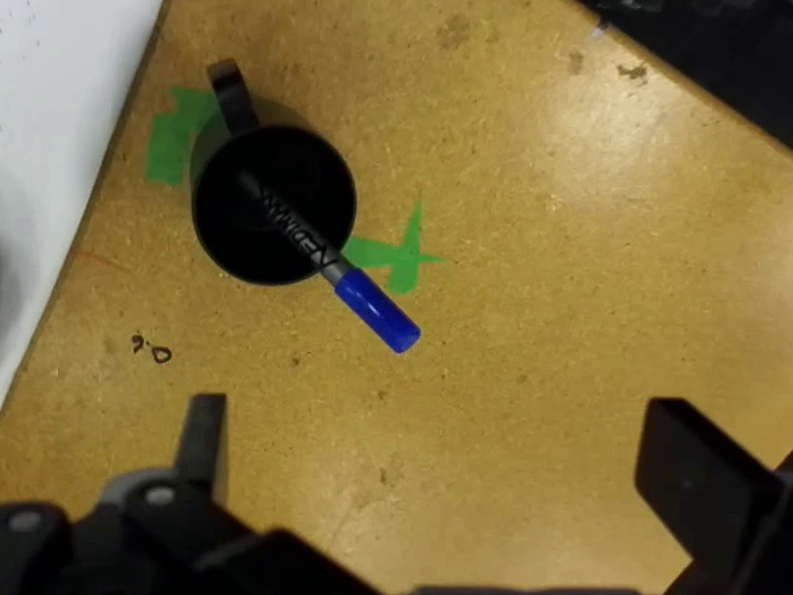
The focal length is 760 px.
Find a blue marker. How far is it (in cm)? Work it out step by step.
Location: (359, 293)
Endpoints: (241, 174), (411, 345)
Size in pixels = sqrt((411 - 241)**2 + (345 - 174)**2) = 241 px
Actual size ~ 12.2 cm
Depth = focal length * actual size / size in pixels = 760 * 12.2 / 241 = 38.5 cm
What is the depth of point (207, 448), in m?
0.131
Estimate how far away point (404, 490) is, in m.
0.597
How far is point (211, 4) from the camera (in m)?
0.425
